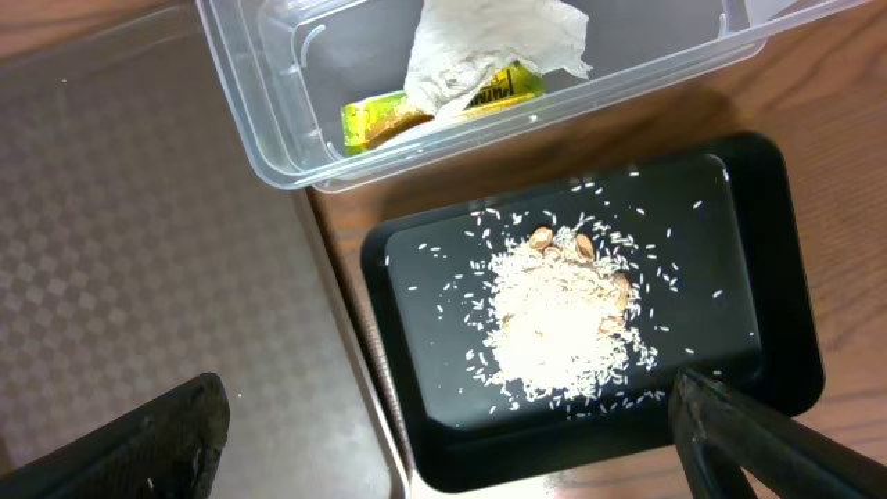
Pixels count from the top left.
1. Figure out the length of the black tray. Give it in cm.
~28 centimeters.
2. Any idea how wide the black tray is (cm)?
~19 centimeters.
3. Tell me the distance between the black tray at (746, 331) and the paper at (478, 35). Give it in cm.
~28 centimeters.
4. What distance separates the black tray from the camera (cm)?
~33 centimeters.
